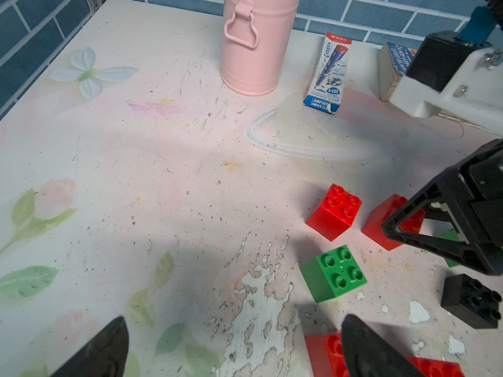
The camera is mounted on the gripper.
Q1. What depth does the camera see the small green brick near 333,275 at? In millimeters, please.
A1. Looks like 182 millimeters.

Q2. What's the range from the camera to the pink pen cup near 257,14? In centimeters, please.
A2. About 25.4 centimeters.

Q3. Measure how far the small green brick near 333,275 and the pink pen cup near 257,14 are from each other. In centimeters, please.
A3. About 26.8 centimeters apart.

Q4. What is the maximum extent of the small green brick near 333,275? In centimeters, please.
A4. close to 4.7 centimeters

